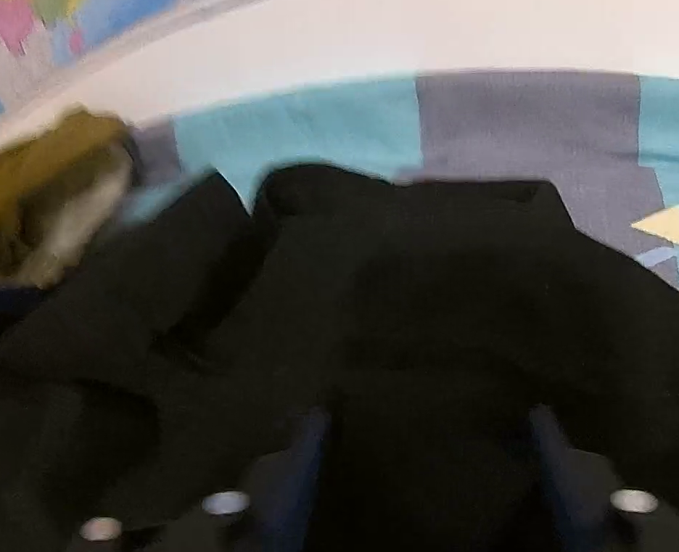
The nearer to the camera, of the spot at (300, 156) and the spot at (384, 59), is the spot at (384, 59).
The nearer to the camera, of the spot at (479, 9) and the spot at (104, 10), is the spot at (479, 9).
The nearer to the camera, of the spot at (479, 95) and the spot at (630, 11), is the spot at (630, 11).
